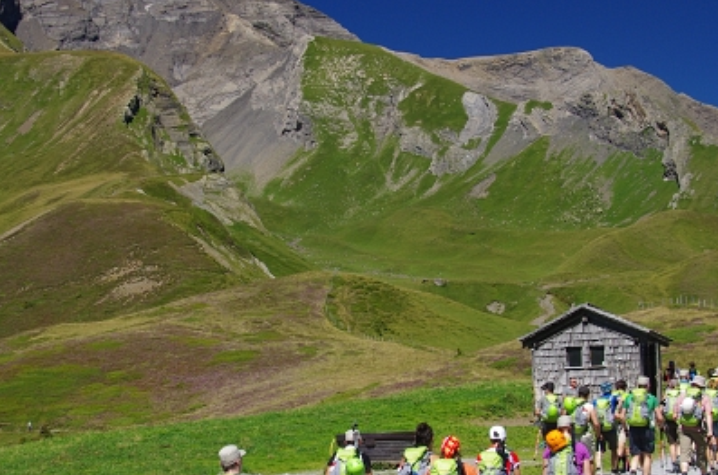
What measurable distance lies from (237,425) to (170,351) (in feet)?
98.2

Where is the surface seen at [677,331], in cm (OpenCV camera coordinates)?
(2260, 682, 7083)

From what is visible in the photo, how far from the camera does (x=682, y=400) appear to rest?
24195mm

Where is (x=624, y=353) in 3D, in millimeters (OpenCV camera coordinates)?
(12969, 5742, 48447)

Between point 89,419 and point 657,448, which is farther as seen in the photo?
point 89,419

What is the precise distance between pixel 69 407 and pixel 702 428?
46.3 m

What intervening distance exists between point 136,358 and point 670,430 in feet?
176

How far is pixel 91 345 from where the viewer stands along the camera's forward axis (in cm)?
7683

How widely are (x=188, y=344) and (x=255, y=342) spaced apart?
5309mm

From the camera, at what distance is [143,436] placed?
43728mm

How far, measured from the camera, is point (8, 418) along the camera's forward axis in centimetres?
5901

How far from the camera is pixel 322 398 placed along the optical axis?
57134 millimetres

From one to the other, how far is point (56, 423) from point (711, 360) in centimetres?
3972

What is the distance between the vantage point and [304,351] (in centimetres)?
7373

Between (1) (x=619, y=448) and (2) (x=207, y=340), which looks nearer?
(1) (x=619, y=448)

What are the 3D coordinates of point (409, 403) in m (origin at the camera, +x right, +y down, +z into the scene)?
(2.56, 8.54, 49.70)

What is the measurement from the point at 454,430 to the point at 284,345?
35.9 meters

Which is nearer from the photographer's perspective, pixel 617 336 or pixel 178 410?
pixel 617 336

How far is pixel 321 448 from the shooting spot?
1469 inches

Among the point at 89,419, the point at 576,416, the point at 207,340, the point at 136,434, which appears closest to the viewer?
the point at 576,416

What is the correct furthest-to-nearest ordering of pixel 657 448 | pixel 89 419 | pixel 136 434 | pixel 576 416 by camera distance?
pixel 89 419
pixel 136 434
pixel 657 448
pixel 576 416

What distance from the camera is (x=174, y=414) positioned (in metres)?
58.9

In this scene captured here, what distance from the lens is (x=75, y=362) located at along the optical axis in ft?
237
